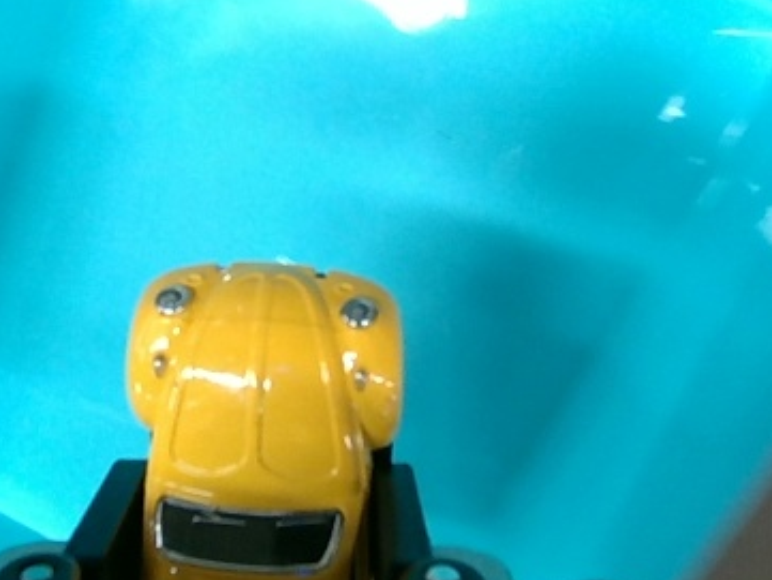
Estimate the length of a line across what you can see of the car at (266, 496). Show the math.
Actual size ~ 3.5 cm
Opposite edges: (146, 496), (366, 496)
Size in pixels = 366 - 146 = 220 px
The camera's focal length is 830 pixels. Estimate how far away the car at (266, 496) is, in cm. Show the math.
Distance = focal length * actual size / size in pixels = 830 * 3.5 / 220 = 13.2 cm
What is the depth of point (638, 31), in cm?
26.0
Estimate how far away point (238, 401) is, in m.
0.130
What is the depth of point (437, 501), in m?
0.309
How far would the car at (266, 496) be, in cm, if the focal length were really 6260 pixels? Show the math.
Distance = focal length * actual size / size in pixels = 6260 * 3.5 / 220 = 99.6 cm
